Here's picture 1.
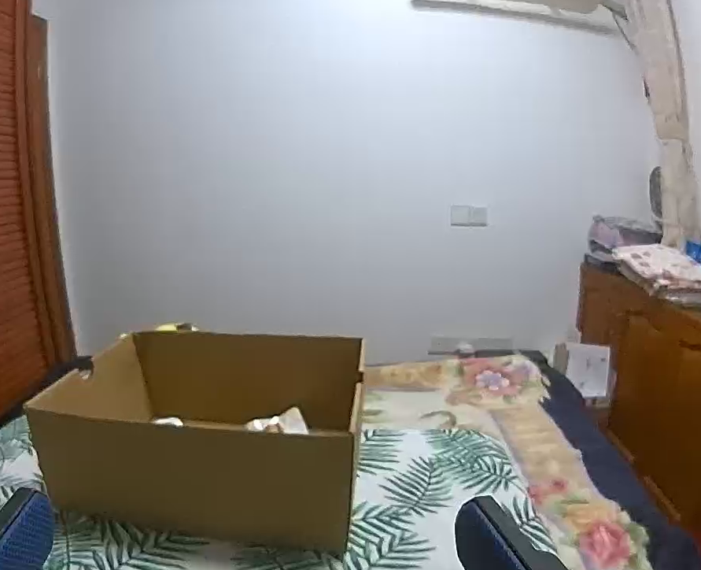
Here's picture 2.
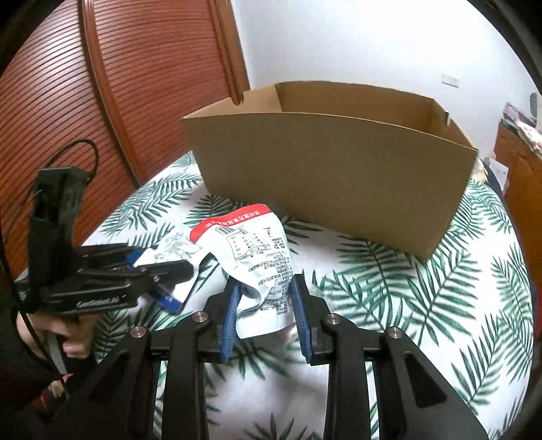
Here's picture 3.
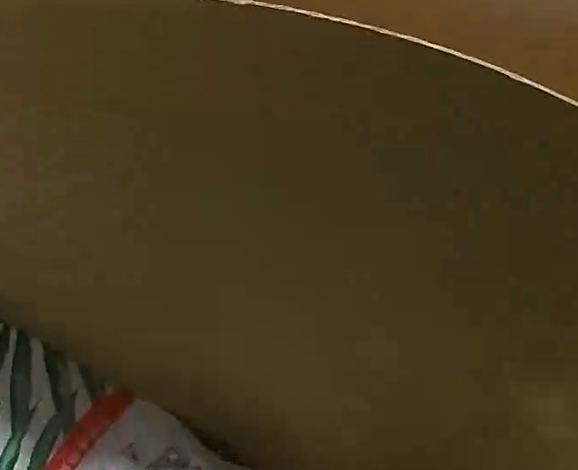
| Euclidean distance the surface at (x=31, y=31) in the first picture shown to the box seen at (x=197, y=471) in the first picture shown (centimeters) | 141.7 |
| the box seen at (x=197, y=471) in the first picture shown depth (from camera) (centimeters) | 35.9 |
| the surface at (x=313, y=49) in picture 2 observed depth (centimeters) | 132.5 |
